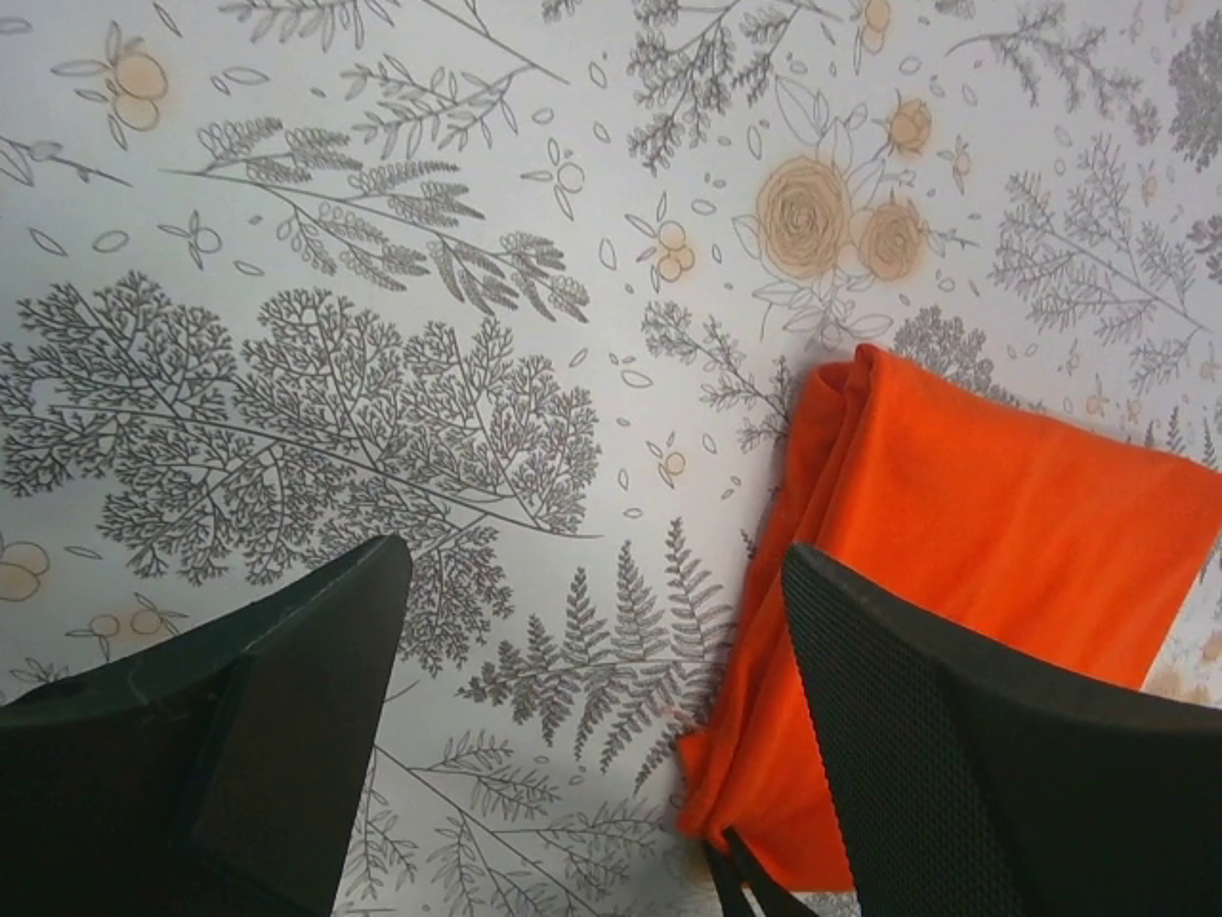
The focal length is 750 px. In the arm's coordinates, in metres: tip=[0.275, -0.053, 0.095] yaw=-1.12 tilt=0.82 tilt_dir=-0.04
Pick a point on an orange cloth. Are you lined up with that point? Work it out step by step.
Orange cloth: at (1051, 535)
Spot straight below the gripper: (471, 484)
Error right in the image ≈ 0.230 m
Error up in the image ≈ -0.035 m
Image right, in the arm's axes = (cos(yaw), sin(yaw)) = (cos(-1.12), sin(-1.12)) = (0.436, -0.900)
Image up, in the arm's axes = (-sin(yaw), cos(yaw)) = (0.900, 0.436)
Move = error right × image right + error up × image up = 0.230 × (0.436, -0.900) + (-0.035) × (0.900, 0.436) = (0.069, -0.222) m
Goal = tip + move = (0.275, -0.053) + (0.069, -0.222) = (0.344, -0.275) m
Distance to move = √(0.069² + (-0.222)²) = 0.232 m
Lined up (within 0.02 m)? 0.232 ≥ 0.02, so no
